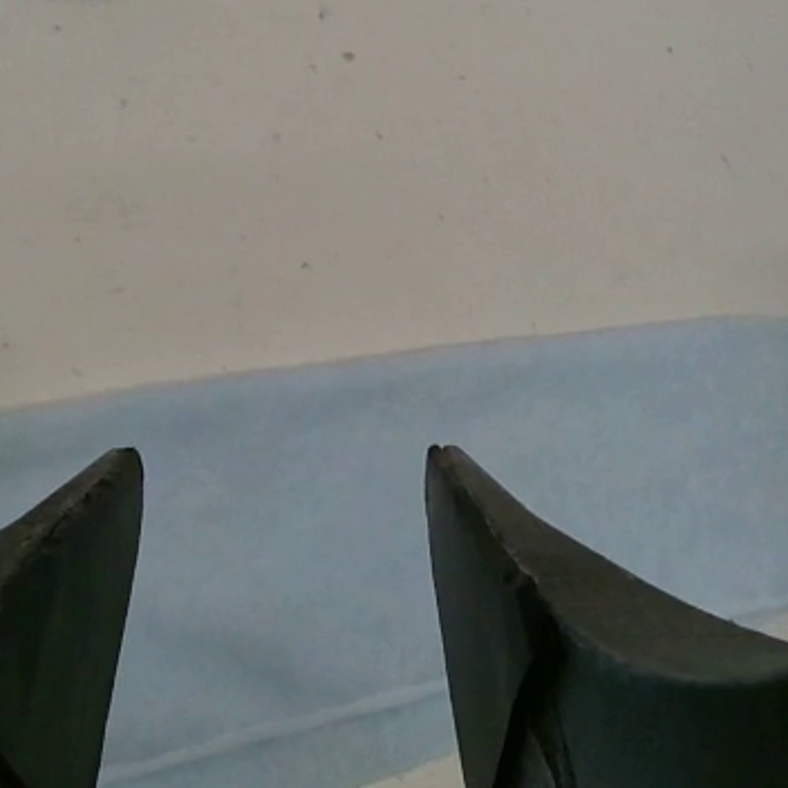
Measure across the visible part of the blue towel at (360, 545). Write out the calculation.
Actual size: about 17.7 cm
Endpoints: (335, 365), (392, 773)
Apparent size = sqrt((392 - 335)^2 + (773 - 365)^2) = 412 px
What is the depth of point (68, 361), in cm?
35.9
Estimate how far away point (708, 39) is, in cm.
60.1
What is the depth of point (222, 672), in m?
0.348
